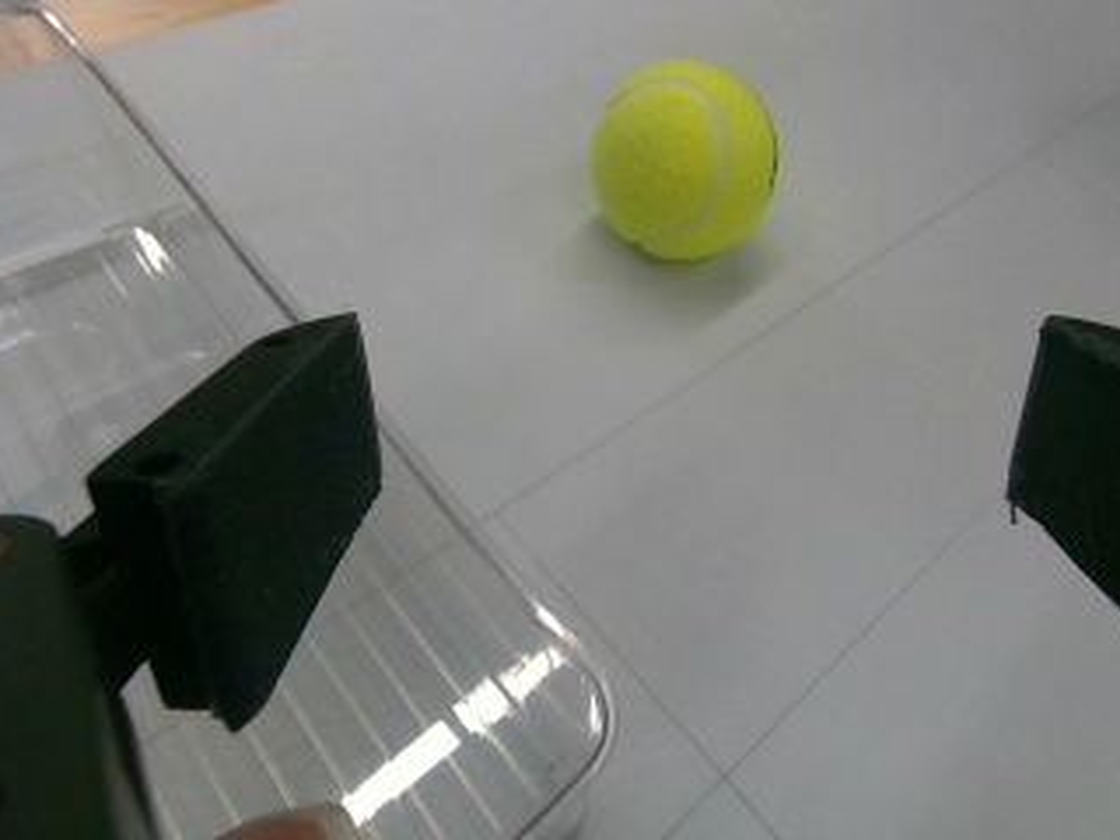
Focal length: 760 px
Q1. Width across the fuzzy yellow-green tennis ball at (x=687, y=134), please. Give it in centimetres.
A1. 6.1 centimetres

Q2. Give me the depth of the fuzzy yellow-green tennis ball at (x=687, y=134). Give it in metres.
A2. 0.239 metres

